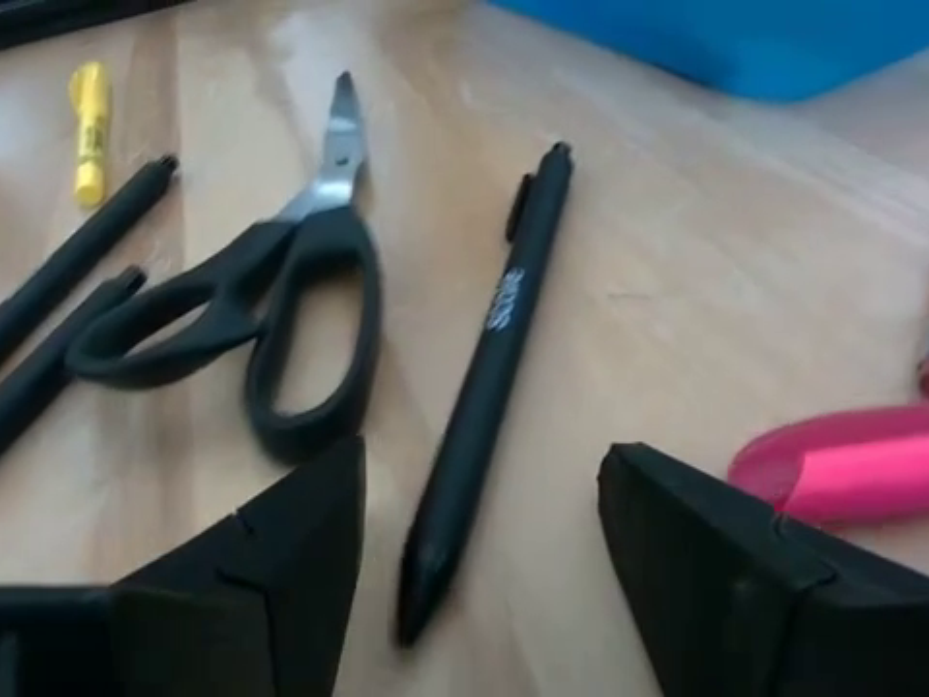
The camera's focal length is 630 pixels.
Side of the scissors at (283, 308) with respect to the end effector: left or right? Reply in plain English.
In this image, the scissors at (283, 308) sits on the gripper's left.
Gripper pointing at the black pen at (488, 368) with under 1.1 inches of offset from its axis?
yes
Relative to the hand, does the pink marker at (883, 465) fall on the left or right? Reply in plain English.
Horizontally, the pink marker at (883, 465) is offset from the gripper to the right.
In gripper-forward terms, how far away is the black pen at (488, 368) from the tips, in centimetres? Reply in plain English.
Along where the gripper points, the separation between its tips and the black pen at (488, 368) is 1.4 centimetres.
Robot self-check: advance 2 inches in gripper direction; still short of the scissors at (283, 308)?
no
